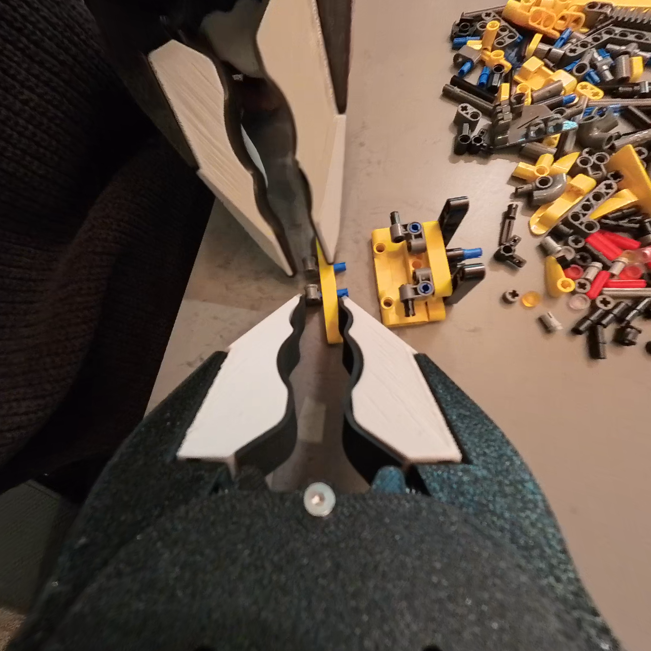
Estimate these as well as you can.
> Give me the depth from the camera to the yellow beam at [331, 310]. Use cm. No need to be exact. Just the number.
15
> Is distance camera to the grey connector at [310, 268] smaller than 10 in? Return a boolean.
true
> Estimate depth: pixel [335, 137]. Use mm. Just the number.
115
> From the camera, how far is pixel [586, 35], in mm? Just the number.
169
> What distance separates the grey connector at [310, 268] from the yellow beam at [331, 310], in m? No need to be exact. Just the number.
0.03
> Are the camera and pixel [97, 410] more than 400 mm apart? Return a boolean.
false
